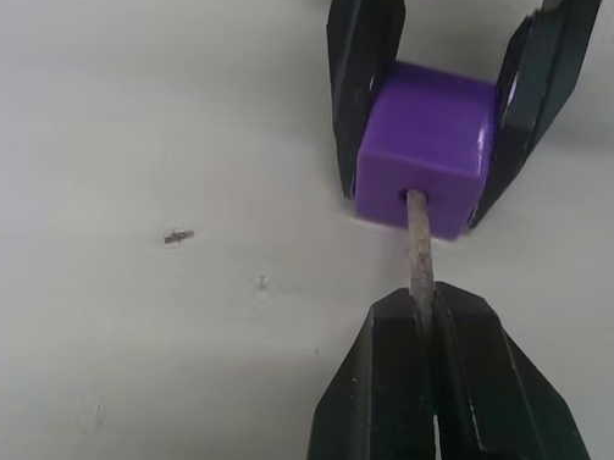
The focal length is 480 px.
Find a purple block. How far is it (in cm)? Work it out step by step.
Position in the image: (426, 143)
Opposite edges: (363, 135), (487, 165)
Size in the image = √((487 - 363)² + (165 - 135)²) = 128 px
Actual size ≈ 2.8 cm
Depth = focal length · actual size / size in the image = 480 · 2.8 / 128 = 10.5 cm
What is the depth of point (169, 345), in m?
0.109
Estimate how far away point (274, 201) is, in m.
0.126
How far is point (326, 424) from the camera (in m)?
0.064
